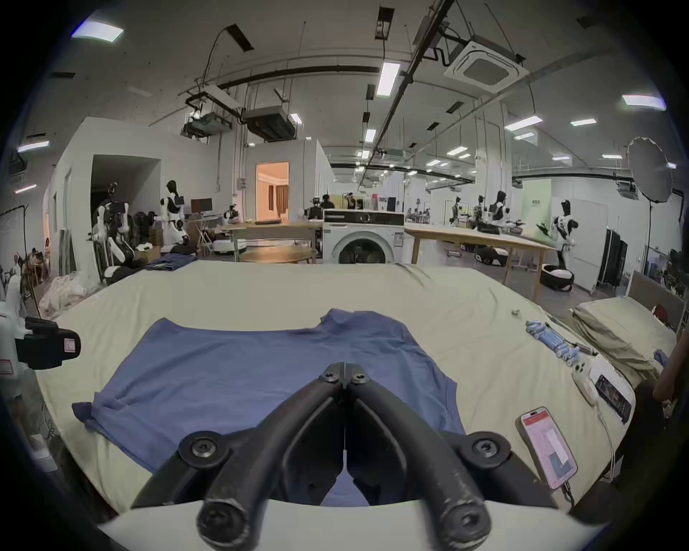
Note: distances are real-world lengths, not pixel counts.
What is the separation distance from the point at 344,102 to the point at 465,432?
8.753 meters

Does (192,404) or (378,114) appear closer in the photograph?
(192,404)

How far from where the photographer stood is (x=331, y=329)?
0.423 metres

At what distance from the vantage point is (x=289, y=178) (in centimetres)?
571.7

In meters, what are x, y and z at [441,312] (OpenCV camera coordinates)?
(0.292, 0.110, 0.560)

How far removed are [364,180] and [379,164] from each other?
101.1 cm

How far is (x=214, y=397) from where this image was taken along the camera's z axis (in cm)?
24.7

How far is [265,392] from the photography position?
0.916ft

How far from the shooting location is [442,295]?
0.676 meters

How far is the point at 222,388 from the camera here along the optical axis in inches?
10.56

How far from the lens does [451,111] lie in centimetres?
544.1

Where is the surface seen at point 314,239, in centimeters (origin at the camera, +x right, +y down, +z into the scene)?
(-24.4, -30.2, 165.9)

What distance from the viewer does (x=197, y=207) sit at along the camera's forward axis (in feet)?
13.691

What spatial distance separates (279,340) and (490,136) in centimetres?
763.6

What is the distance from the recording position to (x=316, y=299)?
0.627 metres

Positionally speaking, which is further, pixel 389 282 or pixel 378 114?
pixel 378 114

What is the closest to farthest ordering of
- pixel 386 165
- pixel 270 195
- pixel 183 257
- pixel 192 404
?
pixel 192 404 → pixel 183 257 → pixel 270 195 → pixel 386 165

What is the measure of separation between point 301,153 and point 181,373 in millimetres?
6591

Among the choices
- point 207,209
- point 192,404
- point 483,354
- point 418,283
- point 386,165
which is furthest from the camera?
point 386,165

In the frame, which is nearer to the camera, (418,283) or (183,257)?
(418,283)

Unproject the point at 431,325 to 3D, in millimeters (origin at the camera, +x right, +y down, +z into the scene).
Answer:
(228, 130, 491)

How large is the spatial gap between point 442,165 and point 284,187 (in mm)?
6149

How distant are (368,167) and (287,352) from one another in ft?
27.087
